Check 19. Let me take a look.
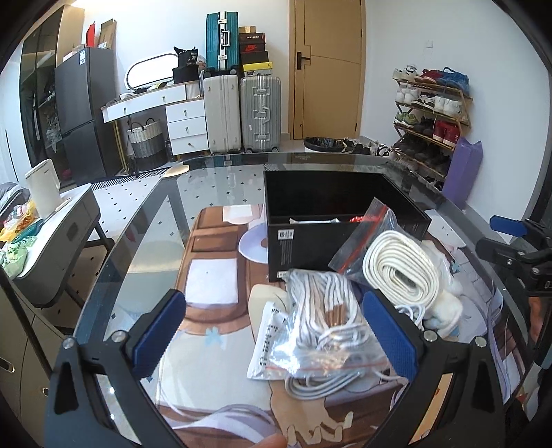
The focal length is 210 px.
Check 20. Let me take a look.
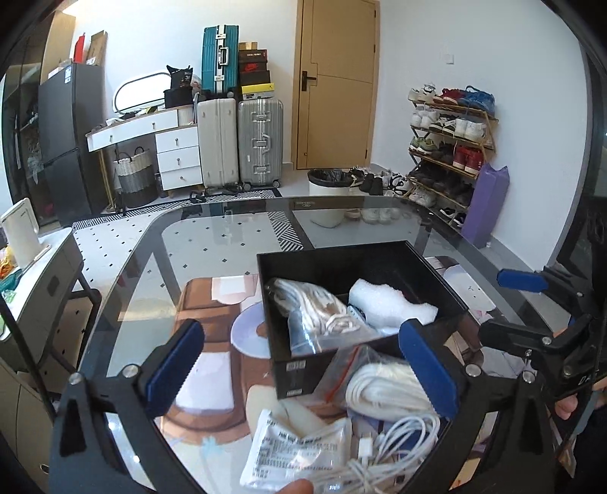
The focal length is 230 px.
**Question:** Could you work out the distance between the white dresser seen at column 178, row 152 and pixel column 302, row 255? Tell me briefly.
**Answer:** 173.7cm

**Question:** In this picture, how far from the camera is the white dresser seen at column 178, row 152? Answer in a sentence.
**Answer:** I'd estimate 147.9cm.

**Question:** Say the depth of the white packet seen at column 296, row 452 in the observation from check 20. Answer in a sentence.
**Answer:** I'd say 12.8cm.

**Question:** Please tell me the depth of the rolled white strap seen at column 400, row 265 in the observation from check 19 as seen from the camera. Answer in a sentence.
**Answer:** It's about 15.3cm away.

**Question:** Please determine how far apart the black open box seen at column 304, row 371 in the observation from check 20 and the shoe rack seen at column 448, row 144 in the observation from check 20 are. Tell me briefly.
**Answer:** 180.3cm

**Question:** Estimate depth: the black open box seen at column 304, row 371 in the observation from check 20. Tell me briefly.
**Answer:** Roughly 14.6cm.

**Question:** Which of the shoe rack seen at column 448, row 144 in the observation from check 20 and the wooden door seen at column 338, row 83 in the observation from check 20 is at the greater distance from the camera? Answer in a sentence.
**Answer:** I think the wooden door.

